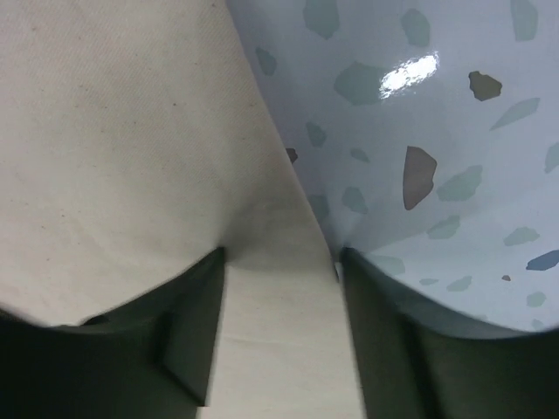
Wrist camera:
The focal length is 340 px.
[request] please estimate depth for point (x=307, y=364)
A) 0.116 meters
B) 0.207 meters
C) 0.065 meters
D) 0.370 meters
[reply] B) 0.207 meters
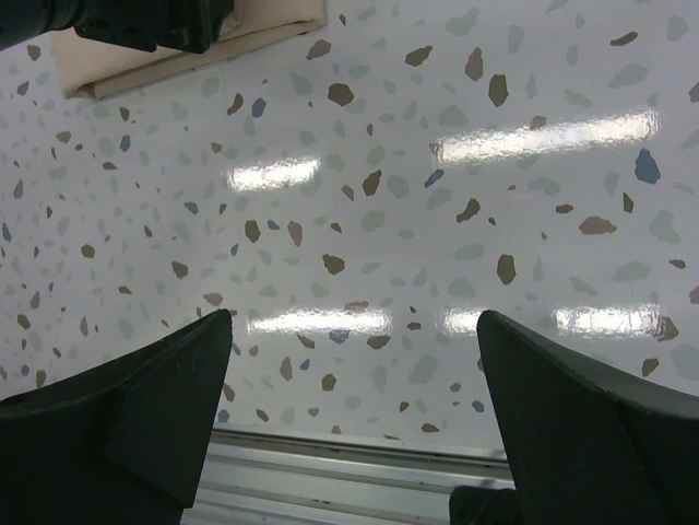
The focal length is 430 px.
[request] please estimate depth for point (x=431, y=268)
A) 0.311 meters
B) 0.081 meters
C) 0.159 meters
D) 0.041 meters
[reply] A) 0.311 meters
